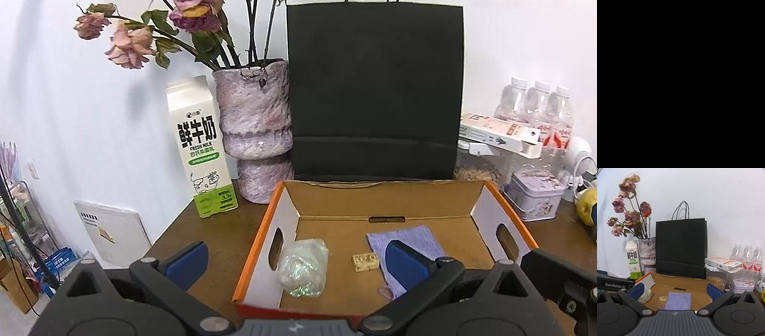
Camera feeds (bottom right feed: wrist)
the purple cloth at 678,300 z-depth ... 0.346 meters
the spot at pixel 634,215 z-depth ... 0.395 meters
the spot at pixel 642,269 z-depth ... 0.573 meters
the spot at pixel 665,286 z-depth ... 0.459 meters
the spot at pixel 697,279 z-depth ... 0.402 meters
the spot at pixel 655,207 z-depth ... 0.567 meters
